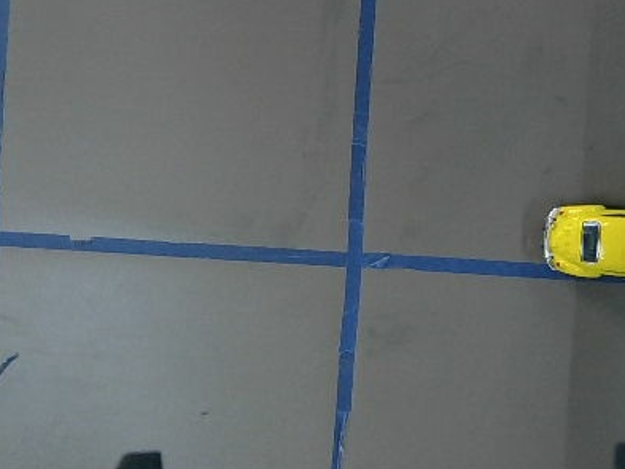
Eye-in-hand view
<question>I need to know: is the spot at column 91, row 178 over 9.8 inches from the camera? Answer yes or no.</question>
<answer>yes</answer>
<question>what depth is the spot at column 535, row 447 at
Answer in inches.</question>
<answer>19.6</answer>
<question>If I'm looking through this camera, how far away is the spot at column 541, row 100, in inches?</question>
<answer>18.9</answer>
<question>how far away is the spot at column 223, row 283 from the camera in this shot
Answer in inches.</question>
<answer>19.6</answer>
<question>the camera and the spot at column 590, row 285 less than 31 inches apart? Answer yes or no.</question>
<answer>yes</answer>
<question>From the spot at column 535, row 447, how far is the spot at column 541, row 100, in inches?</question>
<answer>9.1</answer>
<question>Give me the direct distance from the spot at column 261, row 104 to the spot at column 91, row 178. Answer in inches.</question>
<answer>4.9</answer>
